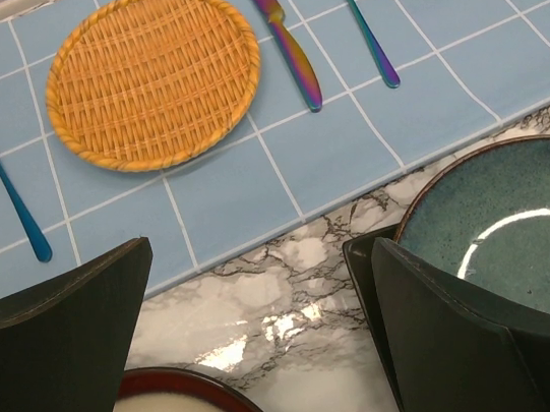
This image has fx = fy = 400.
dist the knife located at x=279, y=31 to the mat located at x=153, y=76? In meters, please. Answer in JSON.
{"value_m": 0.116}
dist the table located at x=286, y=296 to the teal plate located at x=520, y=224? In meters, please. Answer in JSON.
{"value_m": 0.159}
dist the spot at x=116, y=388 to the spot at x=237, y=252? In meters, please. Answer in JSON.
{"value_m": 0.166}
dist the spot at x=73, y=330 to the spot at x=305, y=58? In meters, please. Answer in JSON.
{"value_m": 0.292}
